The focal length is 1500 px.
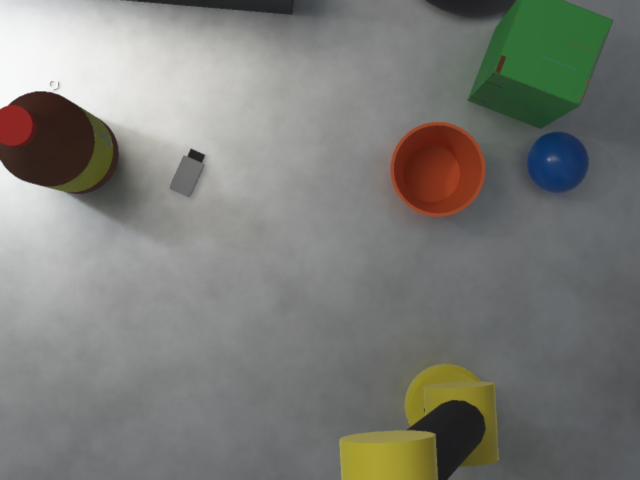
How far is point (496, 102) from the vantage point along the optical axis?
1.34 metres

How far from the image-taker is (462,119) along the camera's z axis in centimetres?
140.2

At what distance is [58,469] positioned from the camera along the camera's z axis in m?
1.40

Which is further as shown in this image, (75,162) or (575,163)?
(575,163)

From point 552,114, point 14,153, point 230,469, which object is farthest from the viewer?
point 230,469

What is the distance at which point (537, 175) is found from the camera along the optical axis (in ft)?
4.46

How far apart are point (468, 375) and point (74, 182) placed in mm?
395

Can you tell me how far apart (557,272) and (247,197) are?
0.30m

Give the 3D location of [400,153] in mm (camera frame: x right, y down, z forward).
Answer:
(72, -77, 1345)

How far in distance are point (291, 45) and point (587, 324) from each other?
1.245ft

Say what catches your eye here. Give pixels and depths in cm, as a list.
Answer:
- plug (188, 173): 139.3 cm
- box (540, 60): 118.6 cm

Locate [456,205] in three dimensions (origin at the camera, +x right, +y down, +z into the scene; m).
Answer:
(0.122, -0.031, 1.339)

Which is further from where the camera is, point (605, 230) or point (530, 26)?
point (605, 230)

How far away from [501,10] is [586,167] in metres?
0.17

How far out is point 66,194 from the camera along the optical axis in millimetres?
1401

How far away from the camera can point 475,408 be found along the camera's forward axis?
1.21 meters

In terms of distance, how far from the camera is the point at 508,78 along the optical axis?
118.8cm

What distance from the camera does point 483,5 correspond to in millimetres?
1389
